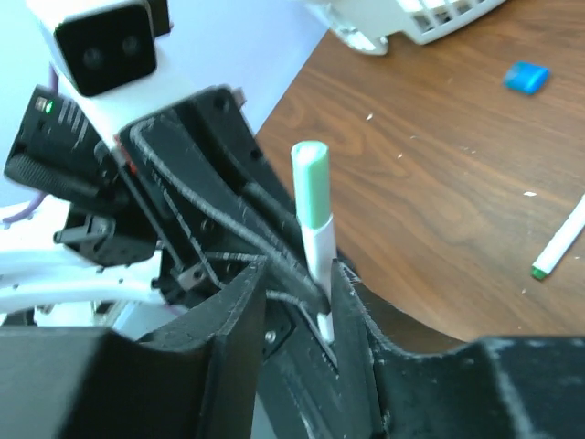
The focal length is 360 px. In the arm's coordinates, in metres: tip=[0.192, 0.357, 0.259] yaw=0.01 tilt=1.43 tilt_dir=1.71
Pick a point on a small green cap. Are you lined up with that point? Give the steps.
Small green cap: pixel (309, 155)
Where the gripper would land if it went straight down: (309, 273)
Gap right in the picture ≈ 0.036 m
Gap up in the picture ≈ 0.020 m
Picture right, in the arm's axes = (cos(yaw), sin(yaw)) = (cos(0.01), sin(0.01)) = (1.000, 0.010)
Picture up, in the arm's axes = (-sin(yaw), cos(yaw)) = (-0.010, 1.000)
Move = gap right · picture right + gap up · picture up = 0.036 · (1.000, 0.010) + 0.020 · (-0.010, 1.000) = (0.036, 0.020) m
Target = tip + move = (0.192, 0.357) + (0.036, 0.020) = (0.228, 0.377) m
Length of the move = √(0.036² + 0.020²) = 0.041 m
Lined up (within 0.02 m)? 0.041 ≥ 0.02, so no
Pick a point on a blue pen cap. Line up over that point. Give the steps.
Blue pen cap: pixel (525, 78)
Where the gripper would land if it went straight down: (309, 273)
Gap right in the picture ≈ 0.100 m
Gap up in the picture ≈ 0.232 m
Picture right, in the arm's axes = (cos(yaw), sin(yaw)) = (cos(0.01), sin(0.01)) = (1.000, 0.010)
Picture up, in the arm's axes = (-sin(yaw), cos(yaw)) = (-0.010, 1.000)
Move = gap right · picture right + gap up · picture up = 0.100 · (1.000, 0.010) + 0.232 · (-0.010, 1.000) = (0.098, 0.233) m
Target = tip + move = (0.192, 0.357) + (0.098, 0.233) = (0.290, 0.590) m
Length of the move = √(0.098² + 0.233²) = 0.253 m
Lined up before the move (within 0.02 m)? 0.253 ≥ 0.02, so no
